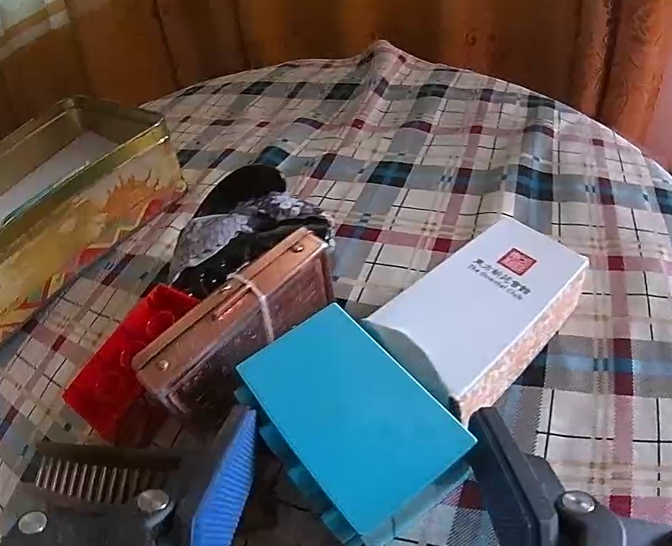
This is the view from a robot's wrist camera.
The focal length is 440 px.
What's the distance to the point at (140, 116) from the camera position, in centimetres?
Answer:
about 25.3cm
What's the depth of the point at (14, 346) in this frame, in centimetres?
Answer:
about 19.2cm
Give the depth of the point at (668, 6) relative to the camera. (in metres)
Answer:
about 0.332m
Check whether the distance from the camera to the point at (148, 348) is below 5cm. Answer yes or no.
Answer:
no
